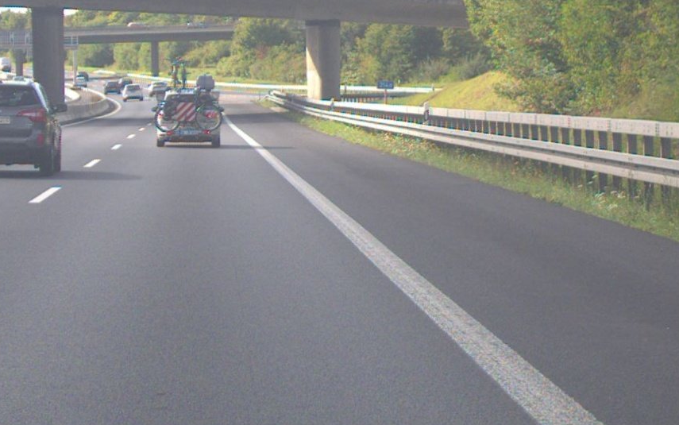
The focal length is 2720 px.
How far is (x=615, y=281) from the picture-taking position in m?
22.3

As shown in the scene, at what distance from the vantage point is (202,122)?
73267 mm

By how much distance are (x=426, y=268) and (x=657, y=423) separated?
35.7ft

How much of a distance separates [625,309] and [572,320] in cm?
98

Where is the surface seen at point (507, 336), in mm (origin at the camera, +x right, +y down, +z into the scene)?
(1054, 774, 17209)

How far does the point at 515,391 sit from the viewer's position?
46.5ft

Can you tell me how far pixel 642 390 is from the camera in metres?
14.2

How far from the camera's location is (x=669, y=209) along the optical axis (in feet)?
102

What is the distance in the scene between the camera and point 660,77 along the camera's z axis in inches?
2465

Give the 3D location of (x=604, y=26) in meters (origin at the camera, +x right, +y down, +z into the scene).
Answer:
(6.34, -4.42, 65.29)

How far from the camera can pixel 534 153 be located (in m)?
51.5

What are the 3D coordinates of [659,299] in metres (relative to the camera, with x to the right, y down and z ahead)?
(2.36, 0.63, 20.23)

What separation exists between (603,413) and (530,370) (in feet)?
6.44

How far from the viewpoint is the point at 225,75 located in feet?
244

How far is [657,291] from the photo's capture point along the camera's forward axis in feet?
69.8
